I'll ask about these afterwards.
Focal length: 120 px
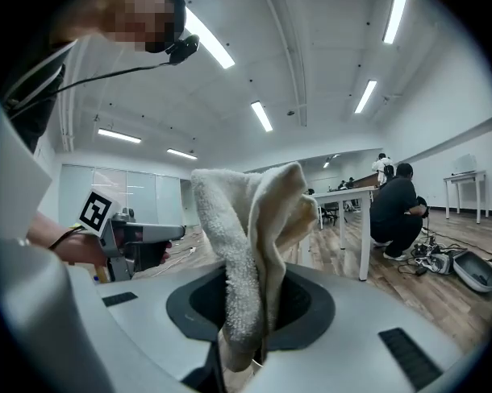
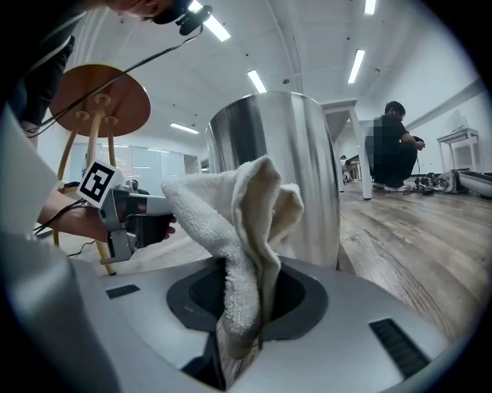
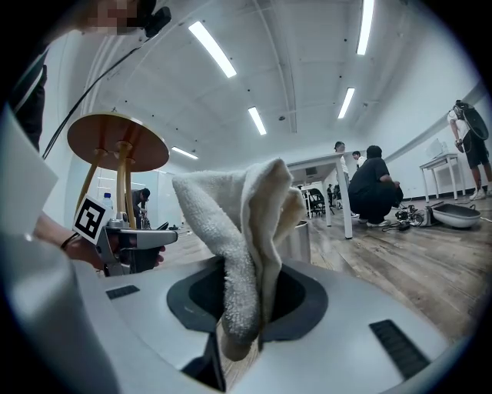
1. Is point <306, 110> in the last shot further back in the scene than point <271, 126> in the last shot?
no
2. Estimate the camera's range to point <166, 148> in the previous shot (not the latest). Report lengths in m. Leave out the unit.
4.14
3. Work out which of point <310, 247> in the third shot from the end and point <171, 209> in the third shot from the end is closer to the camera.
point <310, 247> in the third shot from the end
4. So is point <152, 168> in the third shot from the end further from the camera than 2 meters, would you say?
yes
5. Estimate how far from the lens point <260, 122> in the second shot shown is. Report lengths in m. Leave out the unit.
0.12
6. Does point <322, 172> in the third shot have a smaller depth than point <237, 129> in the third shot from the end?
yes
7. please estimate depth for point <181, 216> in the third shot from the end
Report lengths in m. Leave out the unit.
4.82
